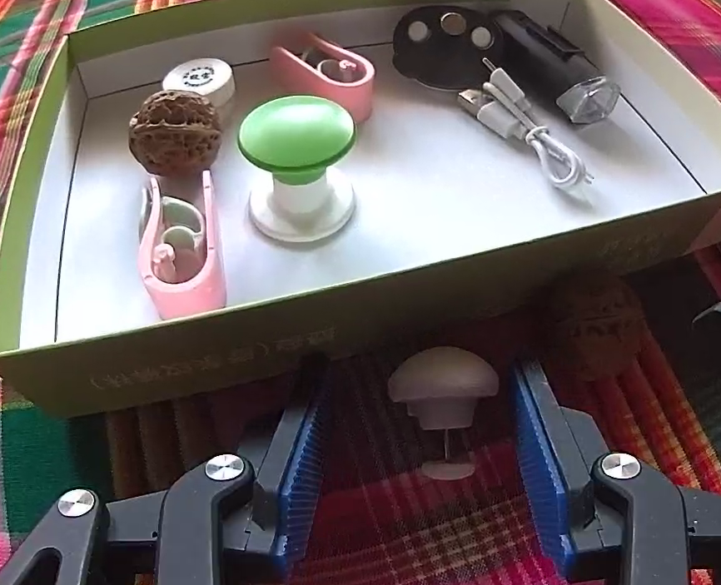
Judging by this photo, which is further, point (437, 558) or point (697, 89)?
point (697, 89)

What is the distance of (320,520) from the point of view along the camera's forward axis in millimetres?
113

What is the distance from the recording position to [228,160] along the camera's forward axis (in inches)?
6.70

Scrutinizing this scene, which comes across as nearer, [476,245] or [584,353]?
[584,353]

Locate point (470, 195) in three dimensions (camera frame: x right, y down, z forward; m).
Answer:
(0.036, -0.032, 0.165)

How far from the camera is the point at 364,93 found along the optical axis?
17.2 centimetres

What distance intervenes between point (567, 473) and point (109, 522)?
0.077 m

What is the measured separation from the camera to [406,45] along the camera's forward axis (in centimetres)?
18.7

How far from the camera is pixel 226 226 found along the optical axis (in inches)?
6.12

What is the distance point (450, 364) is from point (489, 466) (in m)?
0.031

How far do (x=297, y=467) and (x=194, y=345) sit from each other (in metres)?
0.036

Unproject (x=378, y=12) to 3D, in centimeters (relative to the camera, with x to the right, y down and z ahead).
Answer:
(0.5, -11.9, 19.6)

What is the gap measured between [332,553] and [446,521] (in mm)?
28

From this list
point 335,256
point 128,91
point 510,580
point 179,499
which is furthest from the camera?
point 128,91

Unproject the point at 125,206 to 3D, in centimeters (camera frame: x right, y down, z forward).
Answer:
(-8.0, -2.7, 15.8)

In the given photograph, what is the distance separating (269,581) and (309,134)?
10.7 cm

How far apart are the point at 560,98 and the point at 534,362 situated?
12.0cm

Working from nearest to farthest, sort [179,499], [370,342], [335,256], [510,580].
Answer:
[179,499]
[510,580]
[370,342]
[335,256]

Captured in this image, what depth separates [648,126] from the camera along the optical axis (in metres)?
0.189

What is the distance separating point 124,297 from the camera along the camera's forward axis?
5.52 inches

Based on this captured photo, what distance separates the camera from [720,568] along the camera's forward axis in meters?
0.060

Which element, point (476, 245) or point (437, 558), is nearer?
point (437, 558)

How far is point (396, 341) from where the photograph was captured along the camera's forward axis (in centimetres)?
13.5
